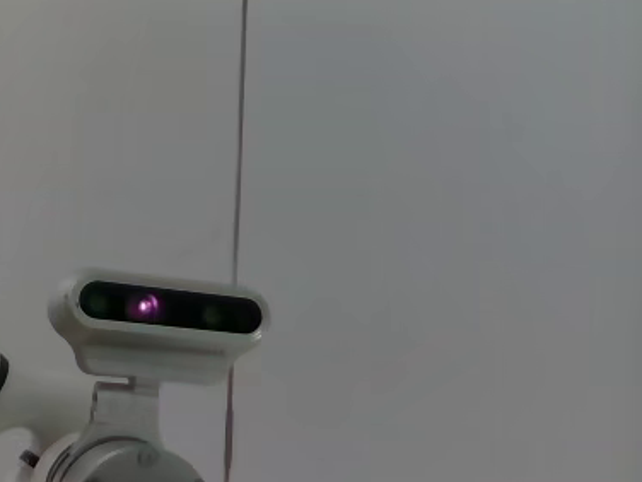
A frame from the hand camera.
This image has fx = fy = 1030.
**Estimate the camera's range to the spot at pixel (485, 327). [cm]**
85.6 cm or so.

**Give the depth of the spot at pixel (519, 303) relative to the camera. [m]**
Its depth is about 0.865 m.

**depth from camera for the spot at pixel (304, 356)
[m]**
0.819 m or so.

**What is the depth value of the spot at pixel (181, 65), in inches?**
The depth is 31.8 in.

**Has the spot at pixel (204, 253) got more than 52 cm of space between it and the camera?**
Yes.

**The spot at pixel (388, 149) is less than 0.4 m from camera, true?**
No.

